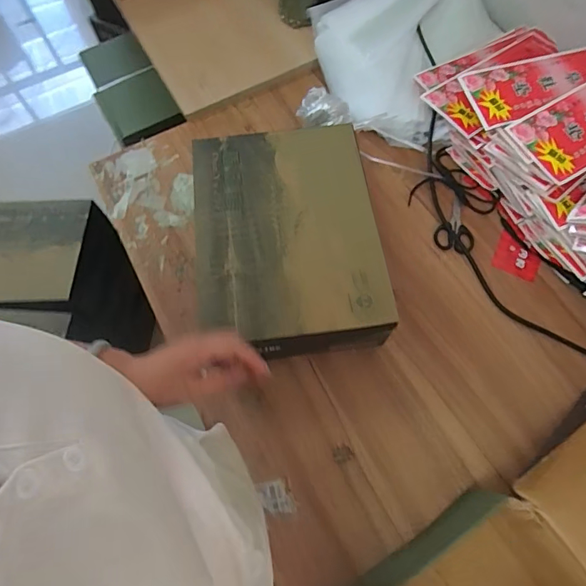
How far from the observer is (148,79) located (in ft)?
3.441

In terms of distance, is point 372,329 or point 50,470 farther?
point 372,329

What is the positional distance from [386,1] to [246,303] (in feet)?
2.385

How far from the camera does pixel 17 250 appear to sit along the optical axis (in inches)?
40.11

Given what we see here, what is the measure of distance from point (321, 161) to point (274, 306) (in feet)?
0.964

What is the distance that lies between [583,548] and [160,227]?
0.704 meters

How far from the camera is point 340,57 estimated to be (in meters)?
0.858

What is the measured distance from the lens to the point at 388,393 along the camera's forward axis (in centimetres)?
68.1

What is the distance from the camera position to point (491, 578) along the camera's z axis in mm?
618

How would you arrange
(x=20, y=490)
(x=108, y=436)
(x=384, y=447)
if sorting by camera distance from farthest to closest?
(x=384, y=447) > (x=108, y=436) > (x=20, y=490)

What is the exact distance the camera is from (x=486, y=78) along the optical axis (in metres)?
0.720

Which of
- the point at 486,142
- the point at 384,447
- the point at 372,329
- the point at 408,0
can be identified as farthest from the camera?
the point at 408,0

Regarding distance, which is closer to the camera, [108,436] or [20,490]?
[20,490]

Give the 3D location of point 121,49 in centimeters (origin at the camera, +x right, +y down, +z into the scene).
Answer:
(-41.8, -59.2, 103.7)

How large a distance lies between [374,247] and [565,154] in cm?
34.5

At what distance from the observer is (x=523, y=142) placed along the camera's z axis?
667mm

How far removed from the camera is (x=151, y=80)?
1.048m

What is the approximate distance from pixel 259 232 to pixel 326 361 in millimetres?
219

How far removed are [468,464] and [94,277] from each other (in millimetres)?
807

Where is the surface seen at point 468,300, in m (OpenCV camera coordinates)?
(0.280, 0.008, 0.734)

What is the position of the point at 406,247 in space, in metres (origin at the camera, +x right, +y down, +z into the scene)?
(0.187, -0.079, 0.748)

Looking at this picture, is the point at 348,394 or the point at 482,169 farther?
the point at 482,169

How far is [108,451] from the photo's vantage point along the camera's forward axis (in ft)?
0.850
